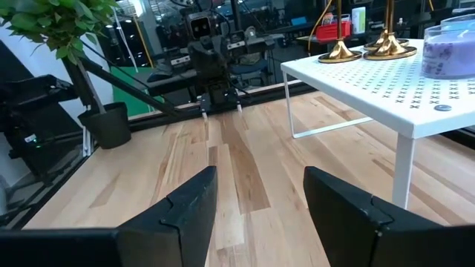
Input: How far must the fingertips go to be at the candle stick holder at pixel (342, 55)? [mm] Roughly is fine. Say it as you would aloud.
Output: three hundred thirty-three millimetres
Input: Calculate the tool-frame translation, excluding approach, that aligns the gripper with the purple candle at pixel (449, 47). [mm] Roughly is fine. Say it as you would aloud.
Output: one hundred seventy-three millimetres to the right, then fifty-six millimetres up
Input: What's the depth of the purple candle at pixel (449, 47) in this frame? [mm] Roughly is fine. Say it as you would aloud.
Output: two hundred twelve millimetres
